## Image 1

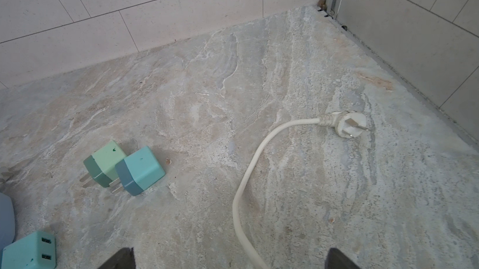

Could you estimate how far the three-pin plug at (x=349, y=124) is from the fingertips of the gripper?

roughly 21 centimetres

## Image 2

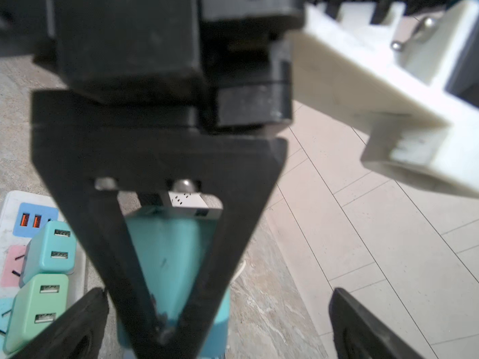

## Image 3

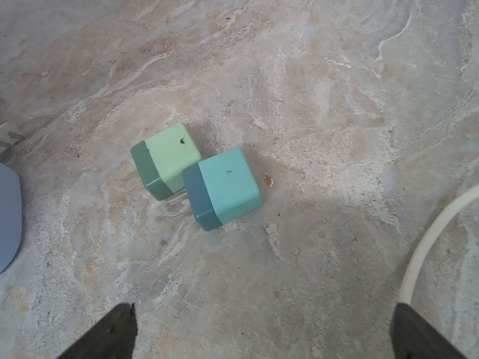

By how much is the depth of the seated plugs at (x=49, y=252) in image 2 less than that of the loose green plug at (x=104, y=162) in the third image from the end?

6 centimetres

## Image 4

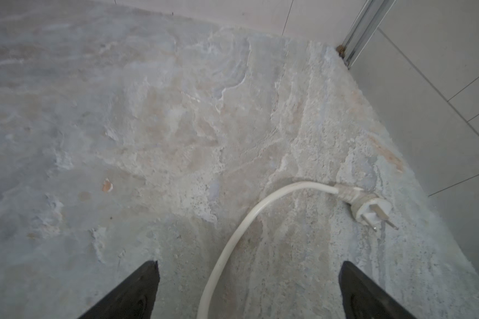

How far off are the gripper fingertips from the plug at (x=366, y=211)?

roughly 14 centimetres

